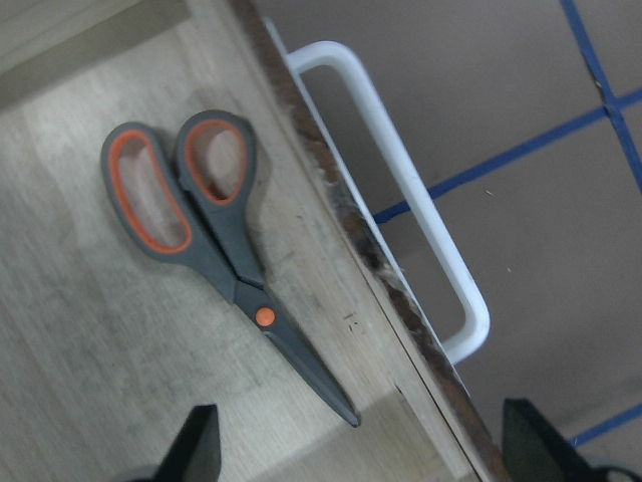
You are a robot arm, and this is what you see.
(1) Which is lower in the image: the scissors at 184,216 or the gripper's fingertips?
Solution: In the image, the gripper's fingertips appear lower than the scissors at 184,216.
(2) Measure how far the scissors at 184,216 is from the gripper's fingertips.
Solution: About 13.3 cm from the scissors at 184,216.
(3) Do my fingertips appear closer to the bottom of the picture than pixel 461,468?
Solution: No.
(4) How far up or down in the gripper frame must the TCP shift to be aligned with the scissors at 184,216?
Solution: It's 6.3 cm up.
